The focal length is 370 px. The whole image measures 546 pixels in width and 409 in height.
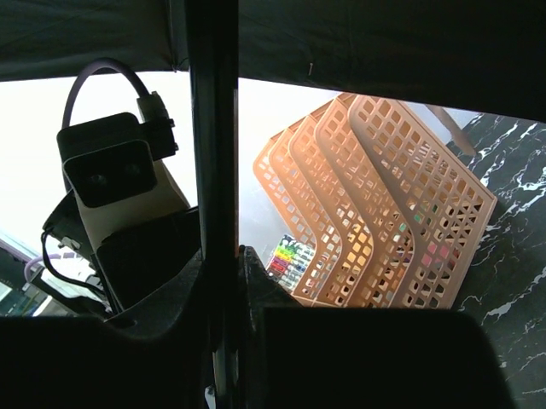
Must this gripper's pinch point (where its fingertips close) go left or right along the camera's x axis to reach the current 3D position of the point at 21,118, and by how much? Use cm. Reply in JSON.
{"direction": "left", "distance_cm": 50.9}

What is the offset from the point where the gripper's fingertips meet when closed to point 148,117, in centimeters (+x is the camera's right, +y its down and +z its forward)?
(-4.7, -6.6, 4.5)

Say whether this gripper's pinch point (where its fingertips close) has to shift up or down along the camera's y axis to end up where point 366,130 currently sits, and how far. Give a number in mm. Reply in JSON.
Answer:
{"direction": "up", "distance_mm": 114}

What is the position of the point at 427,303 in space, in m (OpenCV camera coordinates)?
(0.203, 0.131, 0.501)

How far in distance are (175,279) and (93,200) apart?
0.12m

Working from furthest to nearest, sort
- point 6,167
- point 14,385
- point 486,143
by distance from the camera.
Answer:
point 6,167
point 486,143
point 14,385

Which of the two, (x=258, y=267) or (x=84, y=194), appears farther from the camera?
(x=84, y=194)

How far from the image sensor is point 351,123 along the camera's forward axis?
47.6 centimetres

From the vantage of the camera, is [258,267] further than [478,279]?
No

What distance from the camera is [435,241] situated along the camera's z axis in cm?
51.6

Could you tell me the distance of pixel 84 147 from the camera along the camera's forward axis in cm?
17.6

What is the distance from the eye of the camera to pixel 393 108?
1.658 ft

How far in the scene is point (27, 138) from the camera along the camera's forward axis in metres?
0.75

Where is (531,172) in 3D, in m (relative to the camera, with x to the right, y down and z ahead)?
(0.373, -0.046, 0.560)

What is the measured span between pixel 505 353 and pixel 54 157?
0.89 m

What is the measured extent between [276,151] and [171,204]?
493 millimetres

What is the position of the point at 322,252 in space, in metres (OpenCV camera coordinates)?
(0.093, 0.091, 0.707)

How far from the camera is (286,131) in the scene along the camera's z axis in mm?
696

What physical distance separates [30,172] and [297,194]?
0.59 m

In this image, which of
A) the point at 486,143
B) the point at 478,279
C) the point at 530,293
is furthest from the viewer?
the point at 486,143

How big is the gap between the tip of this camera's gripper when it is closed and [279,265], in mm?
622

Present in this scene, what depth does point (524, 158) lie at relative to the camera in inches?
23.23

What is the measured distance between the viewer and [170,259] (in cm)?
19.3

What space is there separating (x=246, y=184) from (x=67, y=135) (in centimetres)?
66.1

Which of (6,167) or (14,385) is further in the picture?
(6,167)

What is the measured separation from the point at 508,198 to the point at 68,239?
579 millimetres

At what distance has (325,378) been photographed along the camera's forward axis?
0.03m
